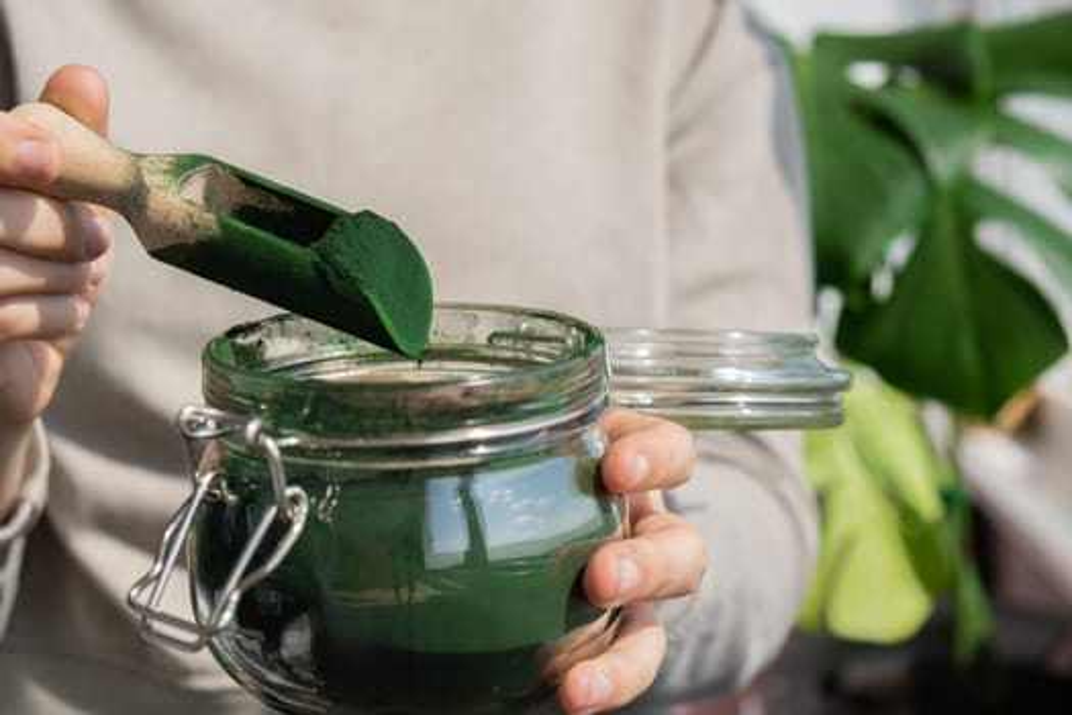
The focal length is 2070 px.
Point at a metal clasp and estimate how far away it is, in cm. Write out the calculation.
Location: (184, 519)
Endpoints: (174, 646), (258, 419)
Apparent span = √((258 - 174)² + (646 - 419)²) = 242 px
Actual span ≈ 5.2 cm
Depth = focal length × actual span / apparent span = 2070 × 5.2 / 242 = 44.5 cm
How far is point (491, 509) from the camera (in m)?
0.45
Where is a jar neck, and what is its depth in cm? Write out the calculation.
Location: (415, 395)
Endpoints: (207, 383), (603, 378)
Apparent span = √((603 - 207)² + (383 - 378)²) = 396 px
Actual span ≈ 8.6 cm
Depth = focal length × actual span / apparent span = 2070 × 8.6 / 396 = 45.0 cm
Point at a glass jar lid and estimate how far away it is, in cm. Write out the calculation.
Location: (725, 378)
Endpoints: (611, 364), (846, 389)
Apparent span = √((846 - 611)² + (389 - 364)²) = 236 px
Actual span ≈ 6.1 cm
Depth = focal length × actual span / apparent span = 2070 × 6.1 / 236 = 53.5 cm
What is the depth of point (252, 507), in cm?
44.6
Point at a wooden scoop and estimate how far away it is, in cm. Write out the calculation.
Location: (254, 233)
Endpoints: (13, 111), (429, 311)
Apparent span = √((429 - 13)² + (311 - 111)²) = 462 px
Actual span ≈ 10.2 cm
Depth = focal length × actual span / apparent span = 2070 × 10.2 / 462 = 45.7 cm
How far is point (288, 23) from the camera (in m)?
0.73
